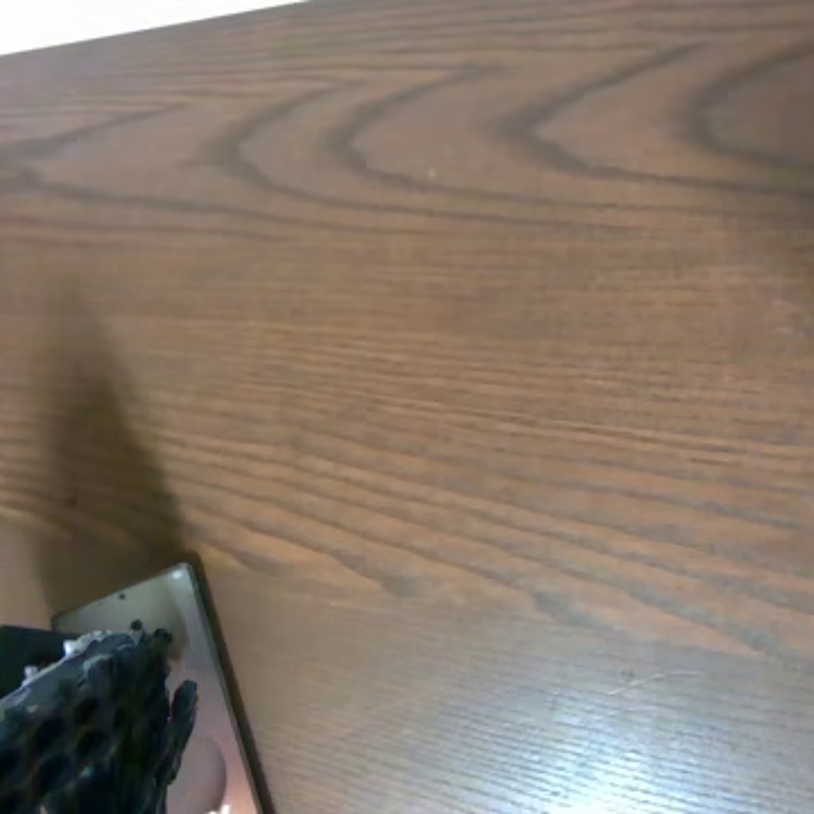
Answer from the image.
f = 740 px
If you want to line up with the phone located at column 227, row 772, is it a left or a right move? Left.
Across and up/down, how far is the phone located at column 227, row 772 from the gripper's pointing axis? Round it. 14 cm to the left, 25 cm down.
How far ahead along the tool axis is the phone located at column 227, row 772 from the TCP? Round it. 19 cm.
